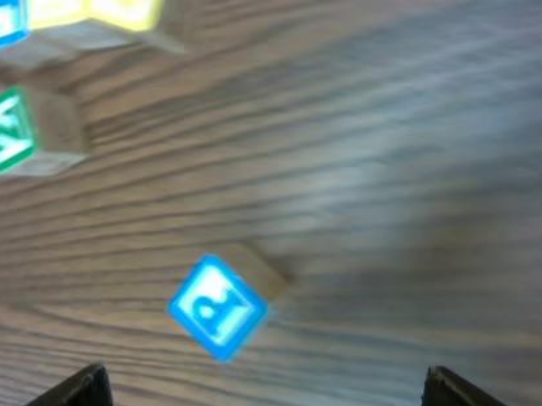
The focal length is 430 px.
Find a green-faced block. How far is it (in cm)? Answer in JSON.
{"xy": [28, 118], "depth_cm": 17.4}
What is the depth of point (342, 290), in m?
0.166
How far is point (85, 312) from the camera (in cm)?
21.3
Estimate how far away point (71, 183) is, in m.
0.206
